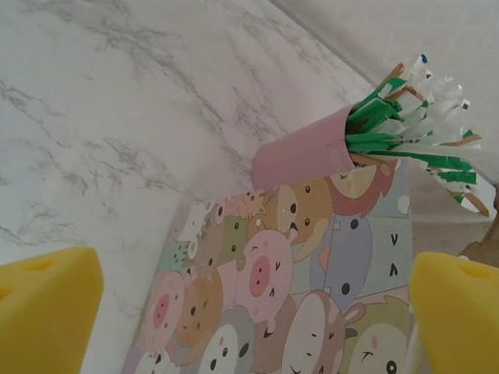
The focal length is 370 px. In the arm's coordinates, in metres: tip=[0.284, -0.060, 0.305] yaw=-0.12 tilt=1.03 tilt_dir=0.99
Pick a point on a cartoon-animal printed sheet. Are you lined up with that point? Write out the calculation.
Cartoon-animal printed sheet: at (280, 283)
Where the gripper would land, going straight down: (58, 284)
Offset right in the image ≈ 0.084 m
Offset up in the image ≈ 0.001 m
Image right, in the arm's axes = (cos(yaw), sin(yaw)) = (cos(-0.12), sin(-0.12)) = (0.993, -0.120)
Image up, in the arm's axes = (-sin(yaw), cos(yaw)) = (0.120, 0.993)
Move = offset right × image right + offset up × image up = 0.084 × (0.993, -0.120) + 0.001 × (0.120, 0.993) = (0.084, -0.009) m
Target = tip + move = (0.284, -0.060) + (0.084, -0.009) = (0.368, -0.069) m
Length of the move = √(0.084² + (-0.009)²) = 0.084 m
Lined up (within 0.02 m)? 0.084 ≥ 0.02, so no
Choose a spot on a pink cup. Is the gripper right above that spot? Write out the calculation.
Pink cup: at (312, 152)
Where the gripper would land, going straight down: (58, 284)
Offset right in the image ≈ 0.199 m
Offset up in the image ≈ 0.134 m
Image right, in the arm's axes = (cos(yaw), sin(yaw)) = (cos(-0.12), sin(-0.12)) = (0.993, -0.120)
Image up, in the arm's axes = (-sin(yaw), cos(yaw)) = (0.120, 0.993)
Move = offset right × image right + offset up × image up = 0.199 × (0.993, -0.120) + 0.134 × (0.120, 0.993) = (0.214, 0.109) m
Target = tip + move = (0.284, -0.060) + (0.214, 0.109) = (0.498, 0.049) m
Length of the move = √(0.214² + 0.109²) = 0.240 m
Lined up (within 0.02 m)? 0.240 ≥ 0.02, so no
